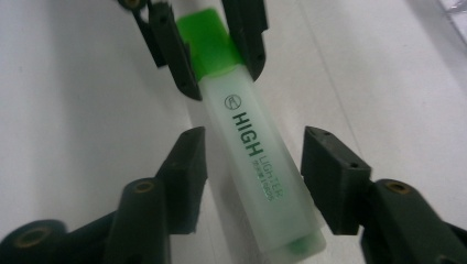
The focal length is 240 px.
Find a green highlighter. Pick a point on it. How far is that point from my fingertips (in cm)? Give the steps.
Where the fingertips would meet: at (252, 145), depth ≈ 11.2 cm
Green highlighter: at (281, 211), depth ≈ 8.3 cm
Ahead = object depth − fingertip depth = 8.3 − 11.2 = -2.9 cm
Right of the fingertips ≈ 0.8 cm
Down from the fingertips ≈ 2.1 cm
Total distance = √(ahead² + right² + down²) = √((-2.9)² + 0.8² + 2.1²) = 3.7 cm
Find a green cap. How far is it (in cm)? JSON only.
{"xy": [216, 57], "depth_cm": 11.3}
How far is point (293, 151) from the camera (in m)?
0.135
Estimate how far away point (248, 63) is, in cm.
11.2
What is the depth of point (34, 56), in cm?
13.9
